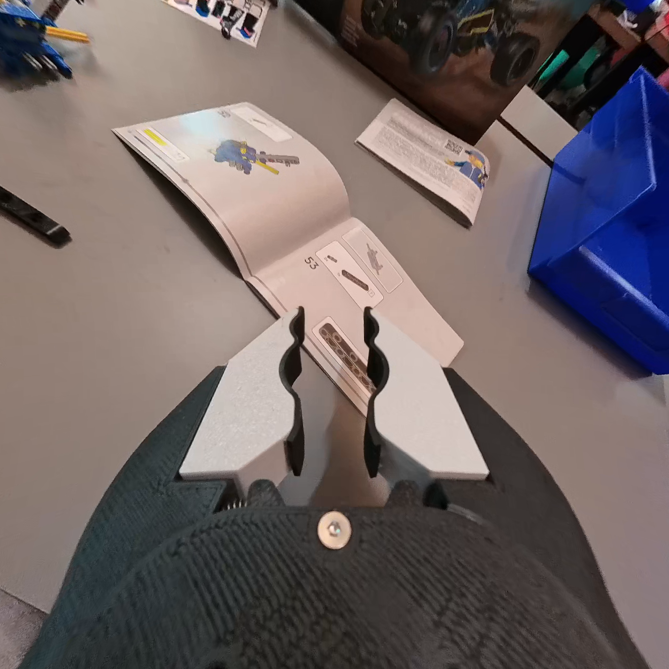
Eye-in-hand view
Question: depth of pixel (381, 273)
(Unit: centimetres)
Answer: It's roughly 21.2 centimetres from the lens.

Question: Kindly provide the distance between pixel (562, 371) and pixel (386, 71). (Unit: centimetres)
Answer: They're about 35.4 centimetres apart.

Question: How far is pixel (317, 318) from me, looking through this camera (centimetres)?
Answer: 18.1 centimetres or so.

Question: Compared with pixel (562, 371), is pixel (275, 360) closer to the camera? Answer yes or no.
Answer: Yes.

Question: I'd like to know the distance between pixel (381, 273) and pixel (275, 360). (Unit: centimetres)
Answer: Somewhere around 14.1 centimetres.

Question: I'd like to know how much farther pixel (386, 71) is than pixel (30, 180) from where the camera is. (Unit: centimetres)
Answer: Looks like 15.3 centimetres.

